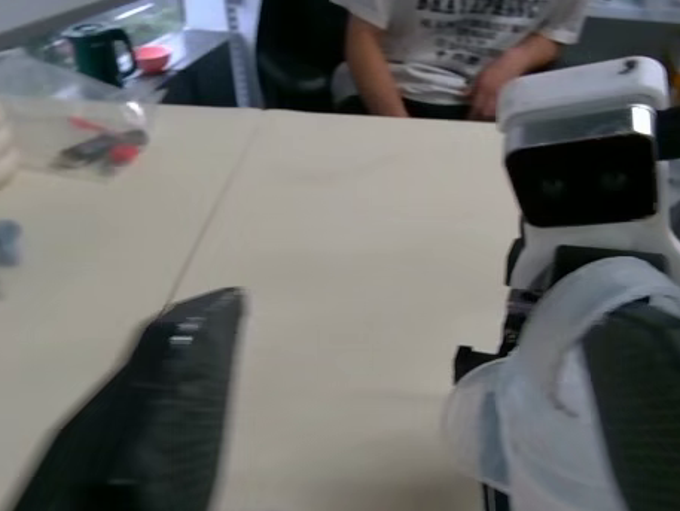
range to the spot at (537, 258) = 195 mm
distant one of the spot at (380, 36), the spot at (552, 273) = the spot at (380, 36)
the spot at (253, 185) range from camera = 577 mm
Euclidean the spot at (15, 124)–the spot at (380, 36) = 720 mm
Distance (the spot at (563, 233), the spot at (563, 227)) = 4 mm
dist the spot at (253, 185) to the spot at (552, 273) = 422 mm
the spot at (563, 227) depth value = 183 mm
